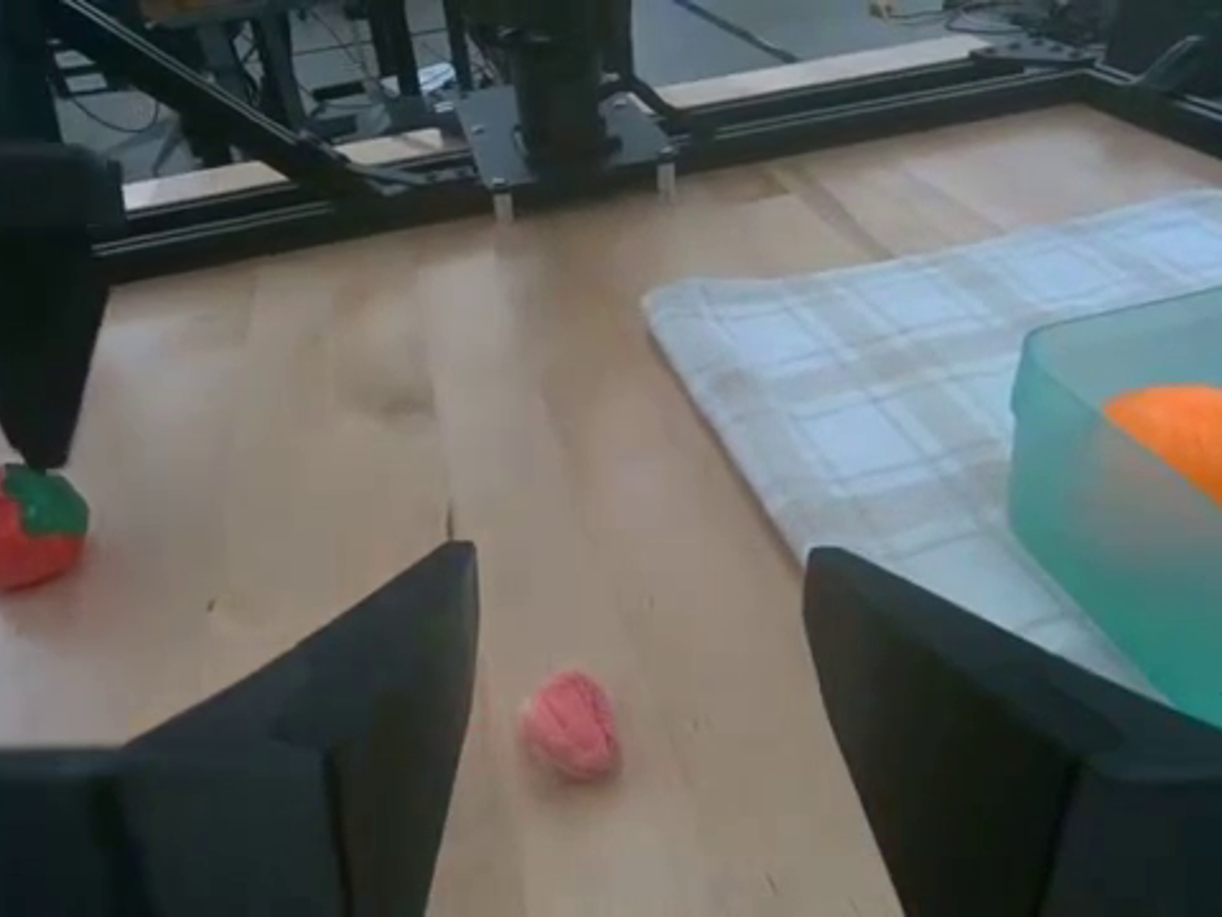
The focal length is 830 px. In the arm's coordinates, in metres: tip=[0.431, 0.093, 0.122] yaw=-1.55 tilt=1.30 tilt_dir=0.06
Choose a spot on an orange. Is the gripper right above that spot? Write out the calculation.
Orange: pixel (1205, 431)
Spot straight below the gripper: below the image
Error right in the image ≈ 0.160 m
Error up in the image ≈ 0.113 m
Image right, in the arm's axes = (cos(yaw), sin(yaw)) = (cos(-1.55), sin(-1.55)) = (0.021, -1.000)
Image up, in the arm's axes = (-sin(yaw), cos(yaw)) = (1.000, 0.021)
Move = error right × image right + error up × image up = 0.160 × (0.021, -1.000) + 0.113 × (1.000, 0.021) = (0.116, -0.158) m
New position = tip + move = (0.431, 0.093) + (0.116, -0.158) = (0.547, -0.065) m
Distance to move = √(0.116² + (-0.158)²) = 0.196 m
Lined up (within 0.02 m)? 0.196 ≥ 0.02, so no
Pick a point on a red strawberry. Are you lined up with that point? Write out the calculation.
Red strawberry: pixel (19, 505)
Spot straight below the gripper: below the image
Error right in the image ≈ -0.223 m
Error up in the image ≈ 0.149 m
Image right, in the arm's axes = (cos(yaw), sin(yaw)) = (cos(-1.55), sin(-1.55)) = (0.021, -1.000)
Image up, in the arm's axes = (-sin(yaw), cos(yaw)) = (1.000, 0.021)
Move = error right × image right + error up × image up = -0.223 × (0.021, -1.000) + 0.149 × (1.000, 0.021) = (0.144, 0.226) m
New position = tip + move = (0.431, 0.093) + (0.144, 0.226) = (0.575, 0.319) m
Distance to move = √(0.144² + 0.226²) = 0.268 m
Lined up (within 0.02 m)? 0.268 ≥ 0.02, so no
